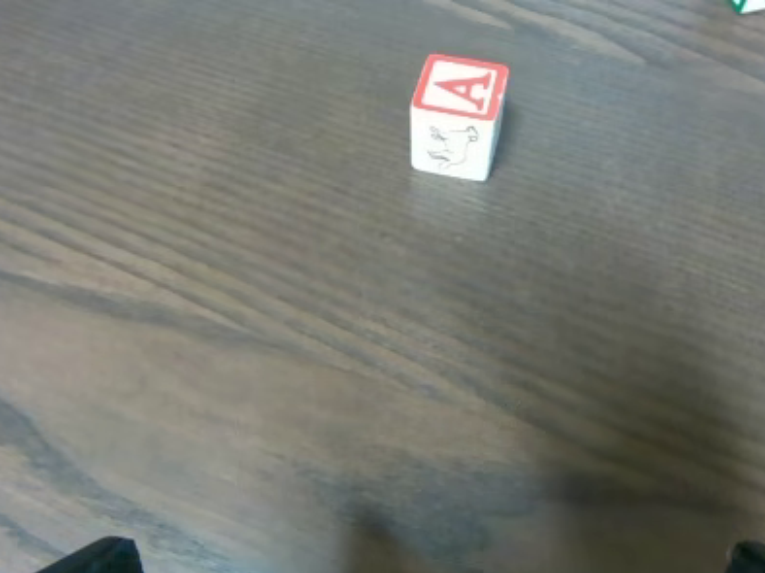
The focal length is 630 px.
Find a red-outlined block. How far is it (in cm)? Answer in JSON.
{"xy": [463, 84], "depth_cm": 22.4}
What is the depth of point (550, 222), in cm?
23.5
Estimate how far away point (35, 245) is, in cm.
22.8
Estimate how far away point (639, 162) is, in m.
0.249
